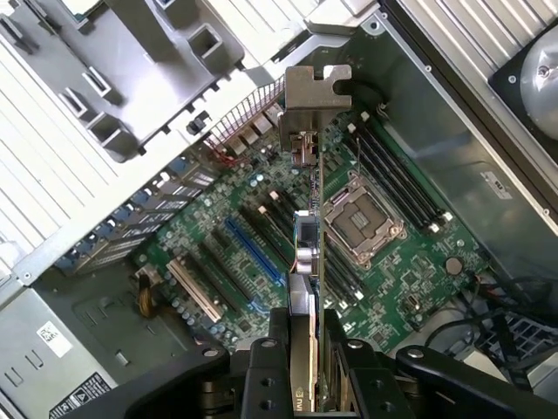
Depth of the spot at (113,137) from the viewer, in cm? 37.4
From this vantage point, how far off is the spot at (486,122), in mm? 249
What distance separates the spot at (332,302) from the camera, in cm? 40.1
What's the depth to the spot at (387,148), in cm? 39.5
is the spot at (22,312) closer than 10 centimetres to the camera no
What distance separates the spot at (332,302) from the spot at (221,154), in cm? 21.0
